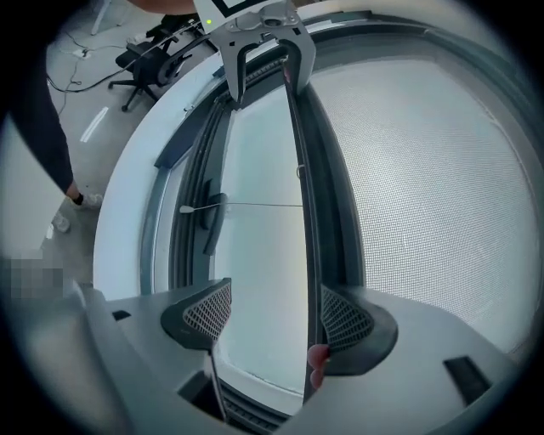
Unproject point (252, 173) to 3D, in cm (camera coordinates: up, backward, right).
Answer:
(9.5, -25.9, -4.6)

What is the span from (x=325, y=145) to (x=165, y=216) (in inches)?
33.63

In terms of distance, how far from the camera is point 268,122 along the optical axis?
27.7cm

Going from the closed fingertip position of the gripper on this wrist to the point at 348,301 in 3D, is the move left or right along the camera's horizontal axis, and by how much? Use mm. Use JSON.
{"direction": "right", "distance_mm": 45}

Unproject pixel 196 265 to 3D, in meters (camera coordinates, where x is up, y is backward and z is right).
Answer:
(-0.095, -0.229, -0.156)

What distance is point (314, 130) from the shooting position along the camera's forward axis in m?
0.115

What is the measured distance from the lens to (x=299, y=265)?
173mm

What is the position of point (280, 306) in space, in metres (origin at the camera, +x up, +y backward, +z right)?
(-0.133, -0.173, 0.009)

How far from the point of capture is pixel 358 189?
155mm

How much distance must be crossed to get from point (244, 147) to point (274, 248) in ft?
0.853

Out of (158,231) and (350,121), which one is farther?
(158,231)

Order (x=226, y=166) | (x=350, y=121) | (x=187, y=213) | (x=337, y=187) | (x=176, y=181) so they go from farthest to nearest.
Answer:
(x=176, y=181) → (x=226, y=166) → (x=187, y=213) → (x=350, y=121) → (x=337, y=187)

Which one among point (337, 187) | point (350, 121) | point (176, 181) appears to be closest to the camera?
point (337, 187)

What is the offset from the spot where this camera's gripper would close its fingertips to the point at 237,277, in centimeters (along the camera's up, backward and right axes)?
(-5.7, -11.6, -6.1)

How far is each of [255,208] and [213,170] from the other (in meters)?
0.168

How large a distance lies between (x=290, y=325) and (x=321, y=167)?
0.212 m

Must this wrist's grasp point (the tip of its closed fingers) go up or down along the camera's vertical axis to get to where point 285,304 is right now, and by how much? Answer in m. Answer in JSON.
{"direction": "down", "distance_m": 0.075}

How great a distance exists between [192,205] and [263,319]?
0.854 feet

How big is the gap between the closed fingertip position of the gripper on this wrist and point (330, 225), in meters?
0.071

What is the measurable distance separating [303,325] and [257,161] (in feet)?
1.014

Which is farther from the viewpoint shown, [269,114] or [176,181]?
[176,181]

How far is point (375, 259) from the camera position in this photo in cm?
12.8

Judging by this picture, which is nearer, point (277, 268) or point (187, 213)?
point (277, 268)

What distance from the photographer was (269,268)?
19.5 cm

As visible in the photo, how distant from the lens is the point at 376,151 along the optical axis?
14.7 cm

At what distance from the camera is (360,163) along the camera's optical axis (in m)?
0.157

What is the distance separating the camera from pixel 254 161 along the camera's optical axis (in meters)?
0.265
